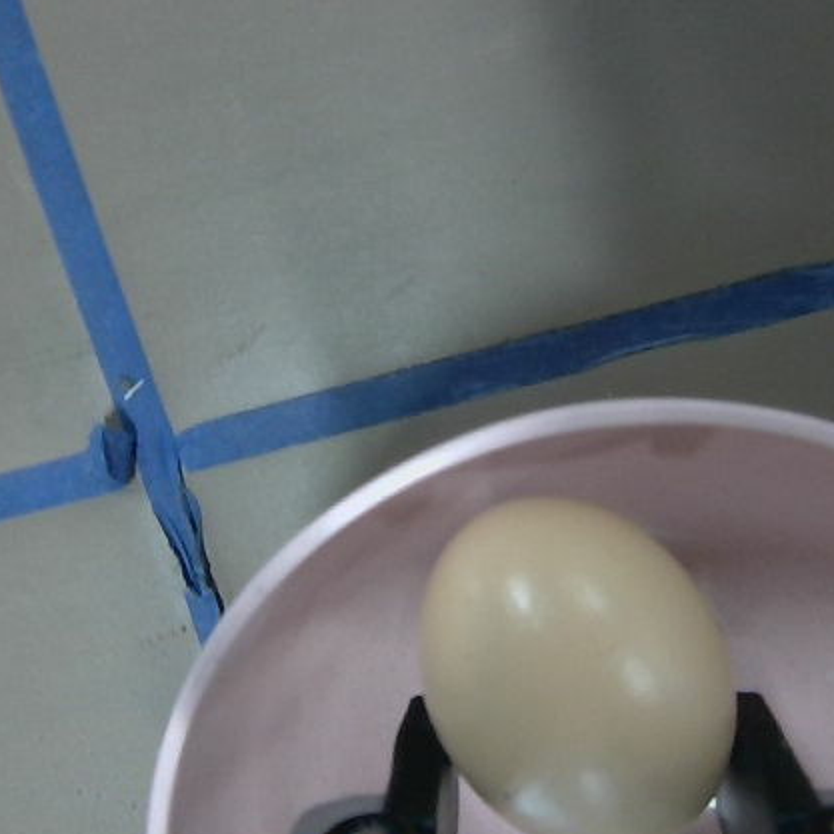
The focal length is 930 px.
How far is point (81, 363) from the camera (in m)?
0.19
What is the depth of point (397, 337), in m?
0.19
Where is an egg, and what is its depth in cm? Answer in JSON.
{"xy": [577, 675], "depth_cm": 13.3}
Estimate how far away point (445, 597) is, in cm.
14.4
